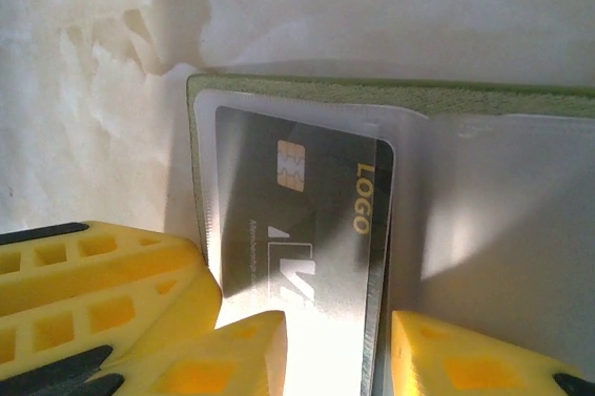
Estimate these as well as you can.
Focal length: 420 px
tool tip to the dark card at x=305, y=203, in tool frame
Report lengths in millimeters. Count right and down and forward as positive.
[-8, -25, 15]

